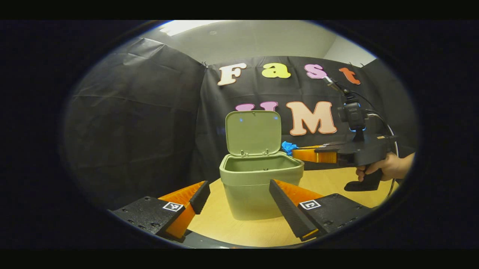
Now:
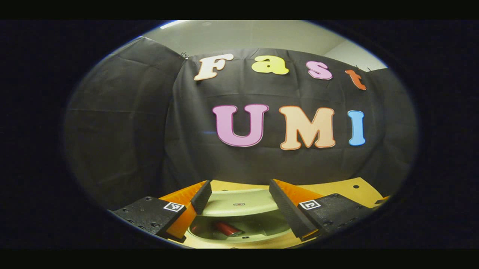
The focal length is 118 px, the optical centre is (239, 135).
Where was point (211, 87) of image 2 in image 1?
[232, 90]
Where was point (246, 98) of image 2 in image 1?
[260, 98]
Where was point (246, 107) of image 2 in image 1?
[261, 104]
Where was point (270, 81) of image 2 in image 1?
[277, 84]
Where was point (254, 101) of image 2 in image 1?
[267, 99]
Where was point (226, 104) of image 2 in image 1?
[246, 102]
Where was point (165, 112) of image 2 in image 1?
[195, 111]
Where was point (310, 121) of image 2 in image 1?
[312, 112]
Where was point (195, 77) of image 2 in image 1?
[218, 83]
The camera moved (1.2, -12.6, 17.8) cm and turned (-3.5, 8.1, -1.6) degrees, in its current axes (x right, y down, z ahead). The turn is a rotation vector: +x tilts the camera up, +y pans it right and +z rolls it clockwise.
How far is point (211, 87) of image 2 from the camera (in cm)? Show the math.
Match in image 1: (232, 90)
Lens distortion: too large to triangulate
Estimated depth ≈ 66.9 cm
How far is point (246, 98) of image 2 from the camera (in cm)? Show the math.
Match in image 1: (260, 98)
Lens distortion: too large to triangulate
Estimated depth ≈ 62.5 cm
